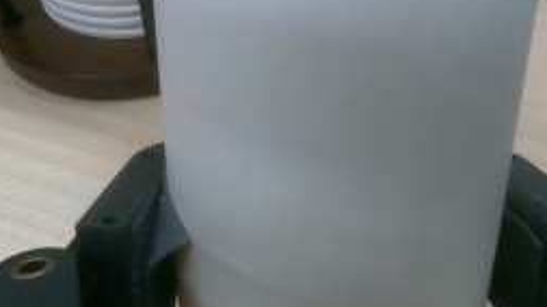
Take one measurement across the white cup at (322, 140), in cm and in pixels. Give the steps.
Real size ≈ 4.8 cm
Endpoints: (167, 140), (513, 140)
Size in pixels = 513 - 167 = 346 px
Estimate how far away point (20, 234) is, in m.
0.13
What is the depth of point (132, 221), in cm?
6.4
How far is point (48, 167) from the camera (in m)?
0.15
